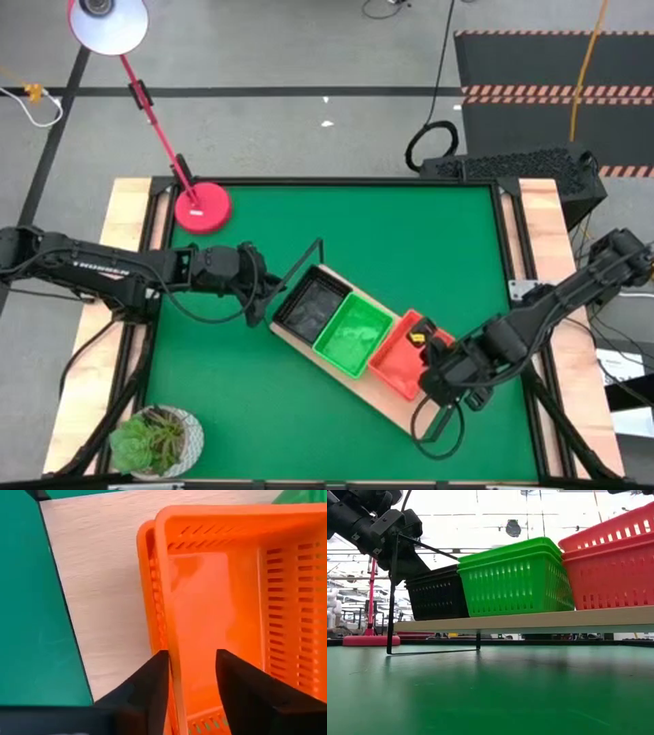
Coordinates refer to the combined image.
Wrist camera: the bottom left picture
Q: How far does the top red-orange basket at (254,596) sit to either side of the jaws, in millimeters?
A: Right by 63 mm.
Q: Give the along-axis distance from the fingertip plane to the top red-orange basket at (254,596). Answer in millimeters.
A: Approximately 100 mm.
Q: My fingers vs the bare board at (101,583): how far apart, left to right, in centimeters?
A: Left by 7.4 cm.
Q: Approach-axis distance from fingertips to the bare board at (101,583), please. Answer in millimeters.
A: Approximately 114 mm.
